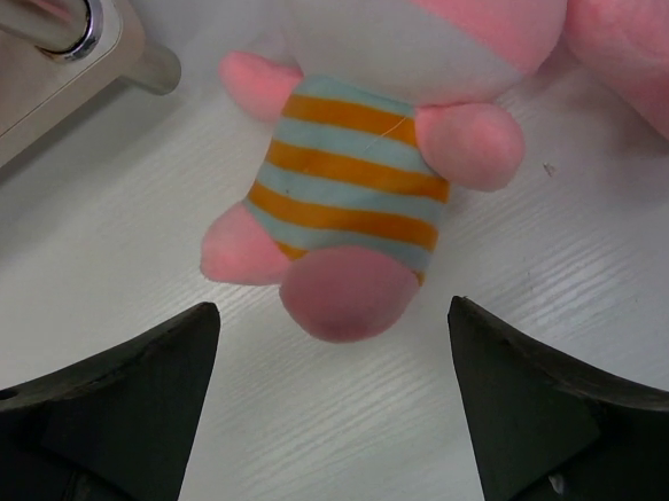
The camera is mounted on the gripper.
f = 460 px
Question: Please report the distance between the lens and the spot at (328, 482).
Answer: 0.240 metres or so.

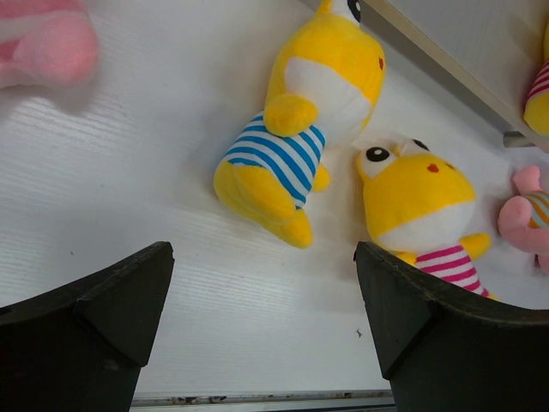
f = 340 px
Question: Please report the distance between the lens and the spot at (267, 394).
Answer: 0.344 metres or so.

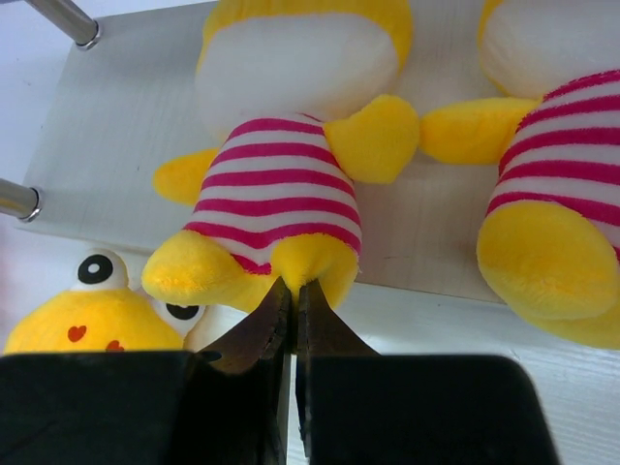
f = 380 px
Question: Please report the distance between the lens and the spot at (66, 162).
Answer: 0.305 metres or so.

